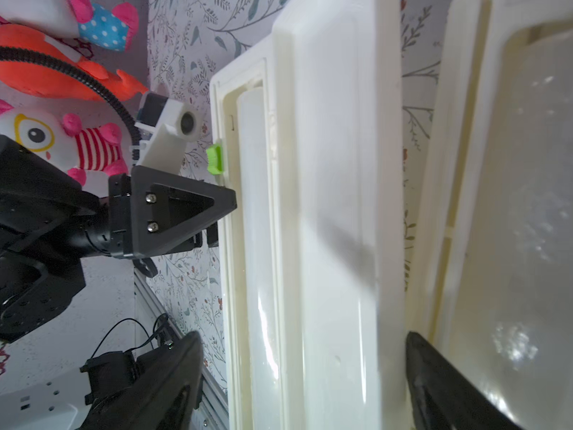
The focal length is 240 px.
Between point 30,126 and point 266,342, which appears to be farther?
point 30,126

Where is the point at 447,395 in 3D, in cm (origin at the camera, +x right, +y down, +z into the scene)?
(4.7, 4.8, 6.7)

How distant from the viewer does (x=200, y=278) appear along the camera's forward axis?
421 mm

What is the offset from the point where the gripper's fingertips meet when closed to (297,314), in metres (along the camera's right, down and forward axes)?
(0.000, 0.011, 0.060)

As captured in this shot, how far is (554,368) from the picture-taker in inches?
4.71

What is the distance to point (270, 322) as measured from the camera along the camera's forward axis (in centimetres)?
18.3

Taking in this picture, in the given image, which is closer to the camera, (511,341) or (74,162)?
(511,341)

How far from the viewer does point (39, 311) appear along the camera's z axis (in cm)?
24.2

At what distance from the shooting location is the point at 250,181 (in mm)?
194

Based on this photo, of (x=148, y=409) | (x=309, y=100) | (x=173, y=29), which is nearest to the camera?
(x=148, y=409)

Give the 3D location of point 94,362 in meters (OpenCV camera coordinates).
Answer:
(-0.320, 0.231, 0.432)

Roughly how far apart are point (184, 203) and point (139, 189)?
1.27 inches

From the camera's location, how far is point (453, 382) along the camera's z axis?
6.7 centimetres

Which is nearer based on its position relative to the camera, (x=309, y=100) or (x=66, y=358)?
(x=309, y=100)

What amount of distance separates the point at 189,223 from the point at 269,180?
78 mm

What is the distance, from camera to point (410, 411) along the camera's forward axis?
0.306ft

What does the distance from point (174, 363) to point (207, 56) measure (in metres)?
0.380

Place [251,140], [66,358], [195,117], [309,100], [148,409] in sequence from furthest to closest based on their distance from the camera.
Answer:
[66,358] → [195,117] → [251,140] → [309,100] → [148,409]

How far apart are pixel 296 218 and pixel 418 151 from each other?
9.7cm

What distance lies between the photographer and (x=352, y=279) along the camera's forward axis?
0.117m

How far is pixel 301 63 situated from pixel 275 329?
6.22 inches

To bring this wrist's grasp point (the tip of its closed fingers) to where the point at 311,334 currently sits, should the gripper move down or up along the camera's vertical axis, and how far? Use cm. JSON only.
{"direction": "down", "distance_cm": 2.0}

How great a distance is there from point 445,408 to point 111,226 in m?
0.228

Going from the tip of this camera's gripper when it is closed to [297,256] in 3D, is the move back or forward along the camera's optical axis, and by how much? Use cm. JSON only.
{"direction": "forward", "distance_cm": 5.5}

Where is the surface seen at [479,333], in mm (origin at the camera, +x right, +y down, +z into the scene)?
(121, 69, 143)

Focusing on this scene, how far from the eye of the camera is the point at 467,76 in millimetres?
82

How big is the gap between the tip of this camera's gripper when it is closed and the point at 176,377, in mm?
45
